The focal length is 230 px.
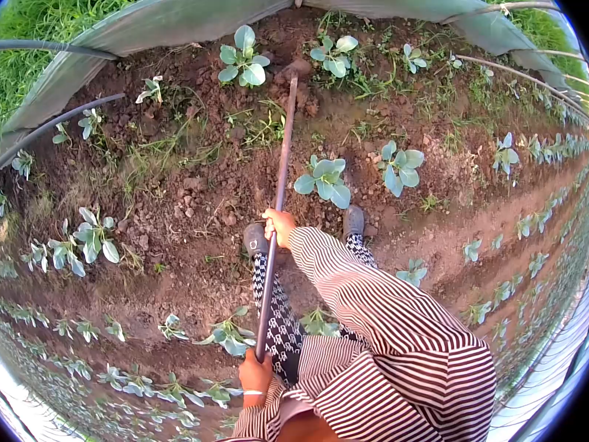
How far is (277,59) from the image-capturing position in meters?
0.813

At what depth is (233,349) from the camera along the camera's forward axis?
1.005 m

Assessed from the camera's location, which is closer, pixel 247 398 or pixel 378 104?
pixel 247 398

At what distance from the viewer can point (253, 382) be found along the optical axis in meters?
0.393

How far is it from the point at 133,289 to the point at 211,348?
1.978ft

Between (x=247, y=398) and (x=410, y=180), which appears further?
(x=410, y=180)

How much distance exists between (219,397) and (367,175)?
157.6 cm

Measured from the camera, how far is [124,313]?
0.993m

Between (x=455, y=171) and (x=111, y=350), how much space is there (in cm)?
270.1

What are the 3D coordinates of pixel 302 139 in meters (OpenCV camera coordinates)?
(0.040, -0.368, 0.972)

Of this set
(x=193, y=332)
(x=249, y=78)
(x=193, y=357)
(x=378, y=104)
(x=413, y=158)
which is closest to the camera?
(x=249, y=78)

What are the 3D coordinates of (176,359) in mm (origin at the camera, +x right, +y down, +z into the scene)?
(-780, 966, 1182)

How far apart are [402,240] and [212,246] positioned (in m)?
1.002

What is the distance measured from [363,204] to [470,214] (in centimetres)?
81.8

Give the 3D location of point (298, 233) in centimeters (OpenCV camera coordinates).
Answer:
(0.8, 2.9, 50.7)

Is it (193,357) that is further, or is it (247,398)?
(193,357)

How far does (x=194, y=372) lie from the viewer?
1.196 m

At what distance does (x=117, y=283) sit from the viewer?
3.347ft

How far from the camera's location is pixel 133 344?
3.650ft

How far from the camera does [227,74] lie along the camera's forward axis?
2.357ft

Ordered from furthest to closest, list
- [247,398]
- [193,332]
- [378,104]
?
[193,332]
[378,104]
[247,398]

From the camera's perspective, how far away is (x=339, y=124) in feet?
3.219

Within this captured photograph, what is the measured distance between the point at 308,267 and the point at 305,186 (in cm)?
48.6
